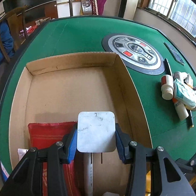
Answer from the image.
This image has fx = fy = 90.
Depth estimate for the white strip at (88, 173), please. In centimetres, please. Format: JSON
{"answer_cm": 9.4}
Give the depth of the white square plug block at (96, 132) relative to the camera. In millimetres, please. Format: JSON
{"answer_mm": 100}
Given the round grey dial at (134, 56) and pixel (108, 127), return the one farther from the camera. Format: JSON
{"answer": "round grey dial at (134, 56)"}
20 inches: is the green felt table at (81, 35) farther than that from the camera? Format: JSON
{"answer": false}
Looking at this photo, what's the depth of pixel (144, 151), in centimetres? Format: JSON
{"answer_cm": 6.2}
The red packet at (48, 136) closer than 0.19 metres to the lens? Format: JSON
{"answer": true}
